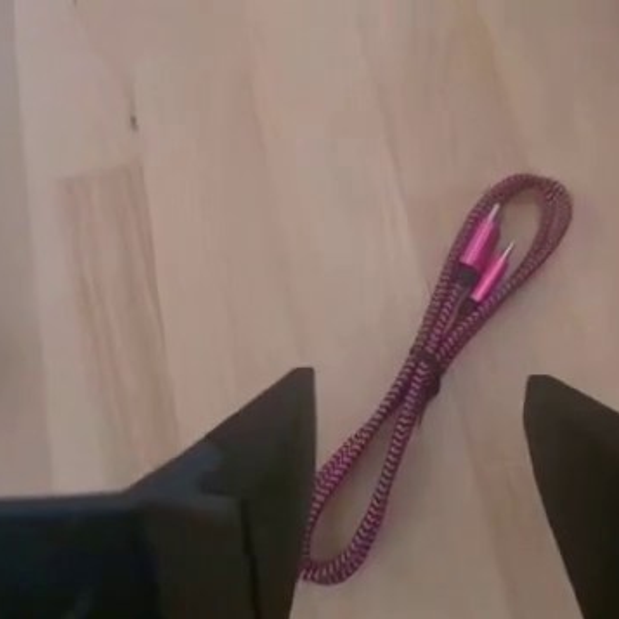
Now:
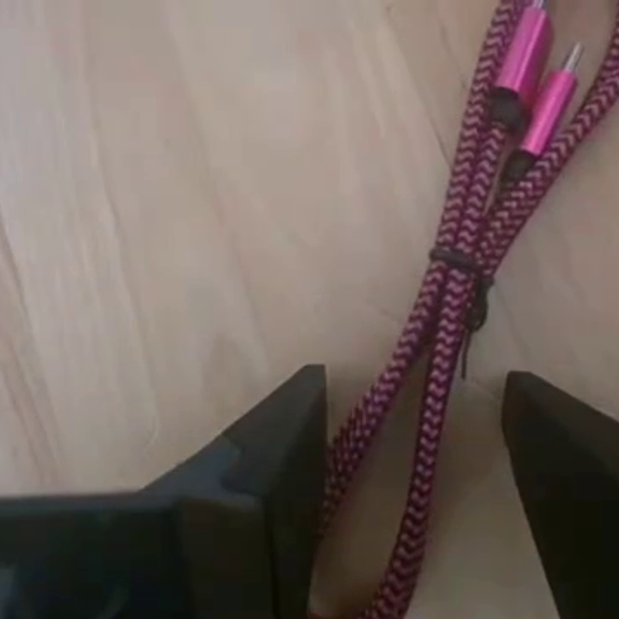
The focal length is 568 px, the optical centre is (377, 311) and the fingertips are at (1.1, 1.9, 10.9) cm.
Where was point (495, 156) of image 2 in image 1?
[454, 300]
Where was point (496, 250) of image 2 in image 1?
[450, 353]
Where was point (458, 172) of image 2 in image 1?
[432, 306]
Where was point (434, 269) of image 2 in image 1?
[410, 359]
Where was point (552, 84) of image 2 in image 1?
[495, 263]
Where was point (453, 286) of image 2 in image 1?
[419, 371]
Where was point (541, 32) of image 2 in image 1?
[490, 235]
